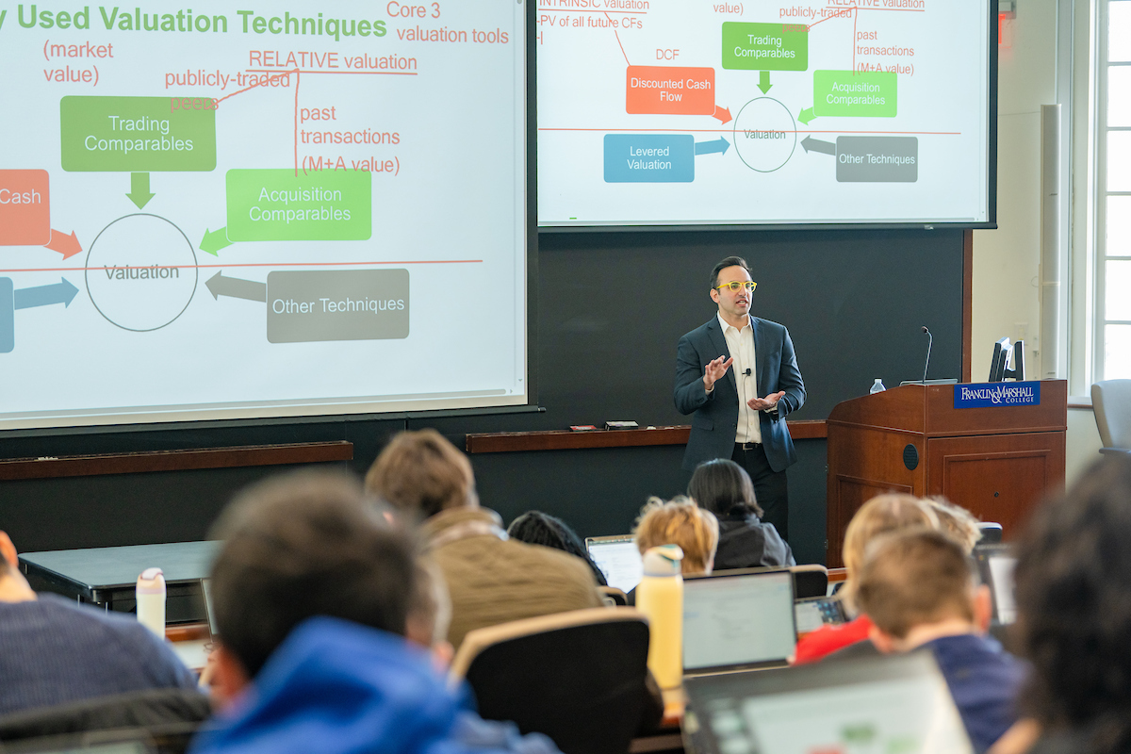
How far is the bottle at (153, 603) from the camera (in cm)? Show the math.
Edges: (160, 568), (160, 639)
Physical size ~ 19.0 cm
Apparent size = 639 - 568 = 71 px
Focal length ~ 2700 px
Depth = focal length * physical size / apparent size = 2700 * 19.0 / 71 = 722.5 cm
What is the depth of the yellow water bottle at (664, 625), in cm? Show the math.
Edges: (660, 545), (660, 688)
Physical size ~ 29.0 cm
Apparent size = 688 - 545 = 143 px
Depth = focal length * physical size / apparent size = 2700 * 29.0 / 143 = 547.6 cm
